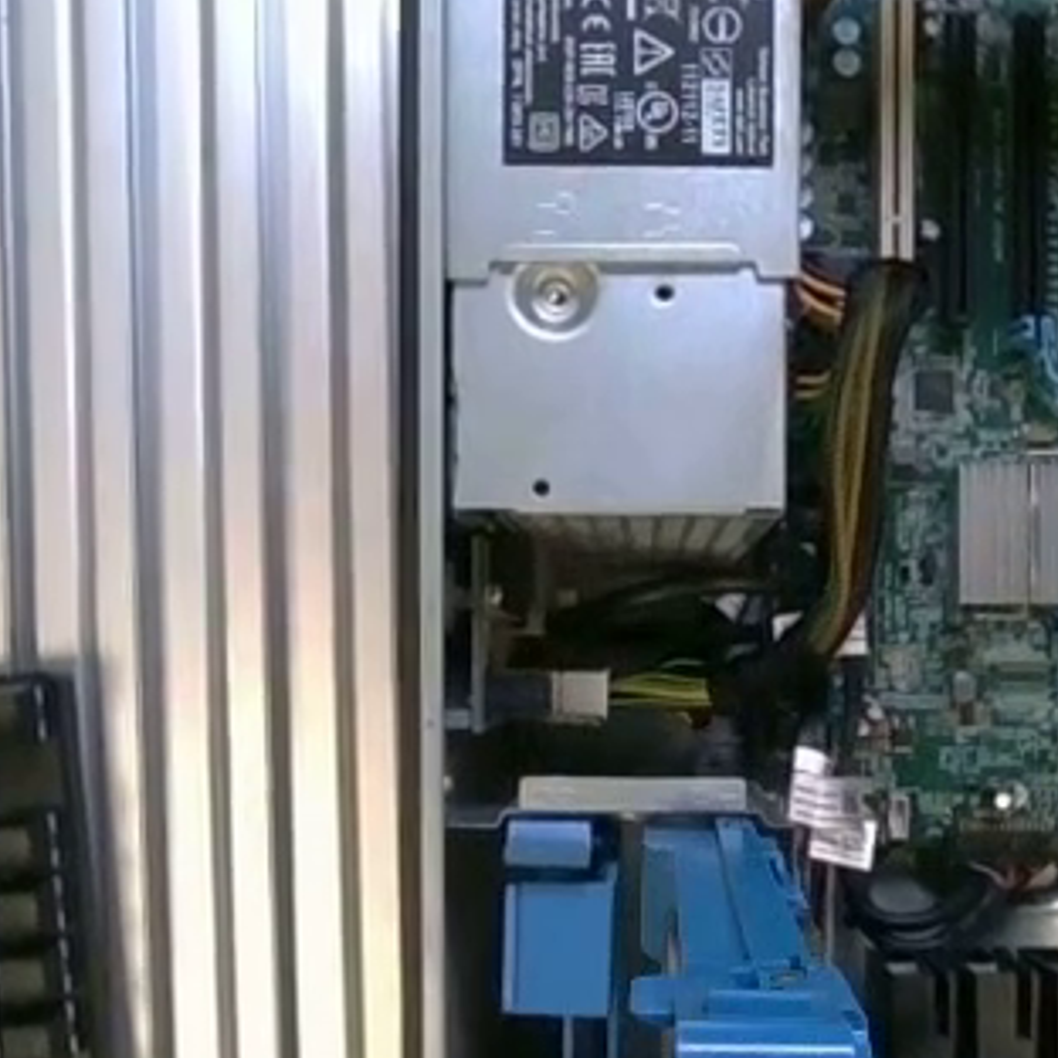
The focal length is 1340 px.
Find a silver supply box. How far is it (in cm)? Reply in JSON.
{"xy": [618, 103], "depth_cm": 24.8}
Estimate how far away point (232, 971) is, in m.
0.43
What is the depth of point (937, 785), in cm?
40.2
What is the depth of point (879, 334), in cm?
31.8
